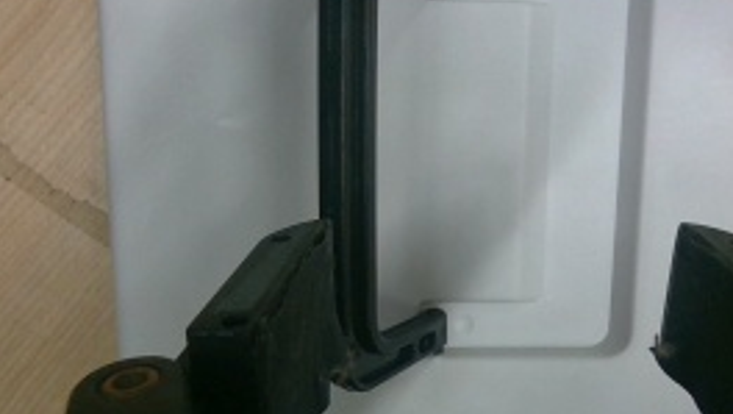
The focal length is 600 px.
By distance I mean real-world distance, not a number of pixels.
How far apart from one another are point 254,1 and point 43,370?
135mm

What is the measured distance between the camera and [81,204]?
0.654ft

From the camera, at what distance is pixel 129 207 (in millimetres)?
171

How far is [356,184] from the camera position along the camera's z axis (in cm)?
10.7

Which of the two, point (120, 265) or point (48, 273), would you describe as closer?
point (120, 265)

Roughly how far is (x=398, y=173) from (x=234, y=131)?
0.045 meters

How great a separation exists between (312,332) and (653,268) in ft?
0.361

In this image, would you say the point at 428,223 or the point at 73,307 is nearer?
the point at 428,223

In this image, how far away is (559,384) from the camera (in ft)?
0.533

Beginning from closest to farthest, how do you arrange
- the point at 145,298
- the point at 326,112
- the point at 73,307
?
the point at 326,112, the point at 145,298, the point at 73,307

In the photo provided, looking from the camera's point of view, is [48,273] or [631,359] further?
[48,273]

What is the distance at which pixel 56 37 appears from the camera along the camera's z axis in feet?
0.644

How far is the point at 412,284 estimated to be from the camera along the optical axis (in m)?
0.166

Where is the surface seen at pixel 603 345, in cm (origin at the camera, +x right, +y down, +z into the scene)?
(6.7, 3.9, 16.2)

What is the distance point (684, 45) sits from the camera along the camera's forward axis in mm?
153

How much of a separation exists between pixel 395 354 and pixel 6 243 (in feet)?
0.438

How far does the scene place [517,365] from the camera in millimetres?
163

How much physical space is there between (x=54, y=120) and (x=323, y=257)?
0.137 meters

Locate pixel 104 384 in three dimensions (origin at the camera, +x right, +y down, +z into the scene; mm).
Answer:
(-30, 21, 73)

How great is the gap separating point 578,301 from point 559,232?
0.068 ft

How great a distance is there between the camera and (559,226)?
6.35 inches

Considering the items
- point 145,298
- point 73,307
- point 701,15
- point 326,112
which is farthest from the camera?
point 73,307

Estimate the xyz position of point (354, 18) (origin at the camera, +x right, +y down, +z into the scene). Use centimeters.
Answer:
(-0.2, -3.3, 11.0)
